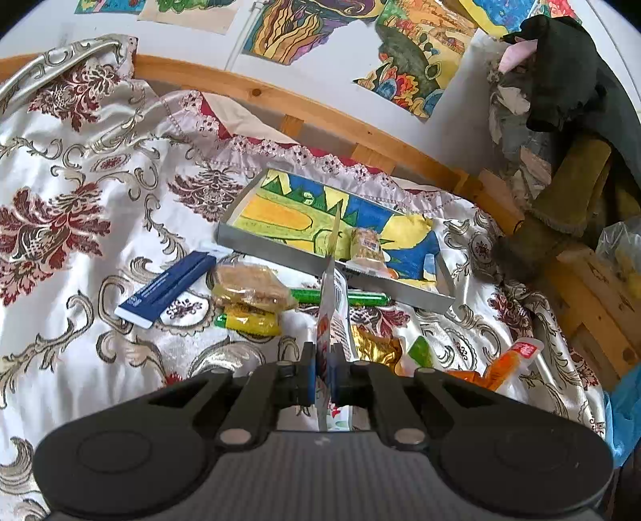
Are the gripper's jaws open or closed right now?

The gripper looks closed, with its jaws close together.

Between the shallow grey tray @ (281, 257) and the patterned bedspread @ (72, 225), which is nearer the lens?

the patterned bedspread

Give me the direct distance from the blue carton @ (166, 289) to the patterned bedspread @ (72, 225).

roughly 13 cm

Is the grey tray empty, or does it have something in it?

The grey tray has a colourful picture and a small clear packet in it.

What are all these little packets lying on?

A patterned bedspread on a bed

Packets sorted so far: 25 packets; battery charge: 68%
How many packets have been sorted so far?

So far, 25 packets have been sorted.

